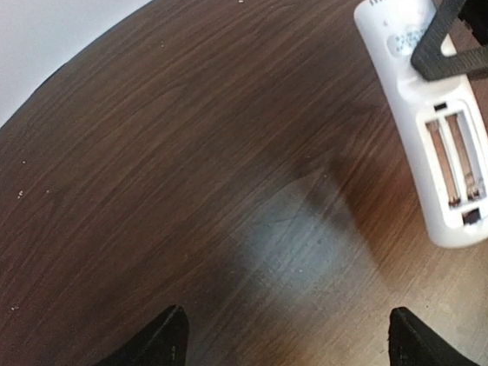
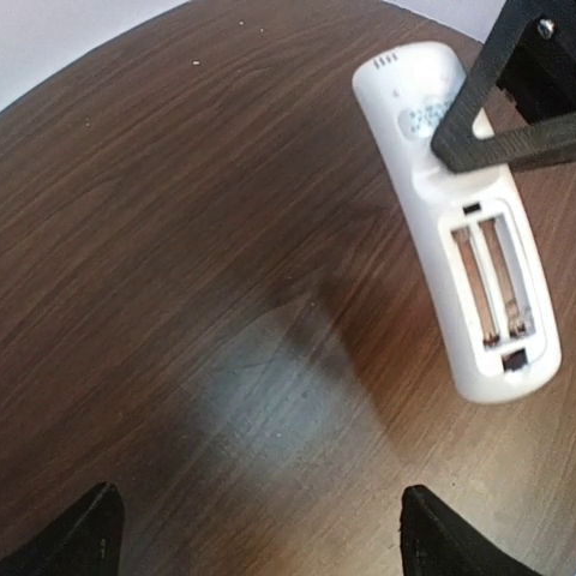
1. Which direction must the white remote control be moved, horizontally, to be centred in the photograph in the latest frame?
left
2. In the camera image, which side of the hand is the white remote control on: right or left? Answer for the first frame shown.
right
